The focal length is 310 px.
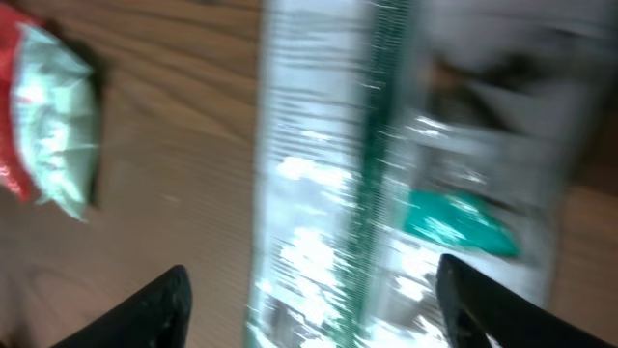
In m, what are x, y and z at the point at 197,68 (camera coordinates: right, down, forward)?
(-0.064, -0.061, 0.184)

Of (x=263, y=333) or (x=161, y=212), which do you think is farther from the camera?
(x=161, y=212)

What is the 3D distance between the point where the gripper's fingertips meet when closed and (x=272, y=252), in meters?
0.085

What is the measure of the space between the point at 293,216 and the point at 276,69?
0.245 feet

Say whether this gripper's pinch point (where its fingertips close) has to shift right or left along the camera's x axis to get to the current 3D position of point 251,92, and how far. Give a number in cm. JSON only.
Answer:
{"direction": "left", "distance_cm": 2.9}

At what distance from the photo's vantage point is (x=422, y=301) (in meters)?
0.138

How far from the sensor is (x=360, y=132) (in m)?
0.136

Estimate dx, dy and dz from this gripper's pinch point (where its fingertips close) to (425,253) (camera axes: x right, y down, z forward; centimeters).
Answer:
(5.1, 0.0, 3.8)

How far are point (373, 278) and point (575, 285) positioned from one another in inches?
3.10

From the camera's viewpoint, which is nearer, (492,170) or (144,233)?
(492,170)

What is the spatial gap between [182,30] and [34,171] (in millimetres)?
173

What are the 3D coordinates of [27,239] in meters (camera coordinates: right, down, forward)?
(-0.297, 0.071, 0.330)

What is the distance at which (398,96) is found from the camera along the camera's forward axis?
4.84 inches

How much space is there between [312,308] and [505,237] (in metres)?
0.100

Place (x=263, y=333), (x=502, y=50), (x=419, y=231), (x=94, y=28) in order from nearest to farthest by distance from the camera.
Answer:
1. (x=502, y=50)
2. (x=419, y=231)
3. (x=263, y=333)
4. (x=94, y=28)

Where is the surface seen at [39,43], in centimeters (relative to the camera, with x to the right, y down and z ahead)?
(-19.1, -9.2, 22.2)

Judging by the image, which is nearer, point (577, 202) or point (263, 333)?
point (577, 202)

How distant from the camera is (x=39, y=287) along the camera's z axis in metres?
0.341

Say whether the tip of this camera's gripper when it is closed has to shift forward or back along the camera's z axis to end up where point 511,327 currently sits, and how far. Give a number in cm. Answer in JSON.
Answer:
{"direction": "back", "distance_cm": 3.4}

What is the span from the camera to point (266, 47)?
0.524ft

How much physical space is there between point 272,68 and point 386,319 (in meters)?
0.134

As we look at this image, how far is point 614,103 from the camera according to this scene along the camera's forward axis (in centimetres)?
10.4

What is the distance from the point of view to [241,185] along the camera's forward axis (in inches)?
7.34

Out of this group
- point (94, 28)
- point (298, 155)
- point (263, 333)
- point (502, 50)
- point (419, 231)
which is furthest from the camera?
point (94, 28)

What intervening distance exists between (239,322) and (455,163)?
172mm

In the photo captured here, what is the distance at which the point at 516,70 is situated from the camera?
0.341 ft

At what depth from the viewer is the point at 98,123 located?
0.773 feet
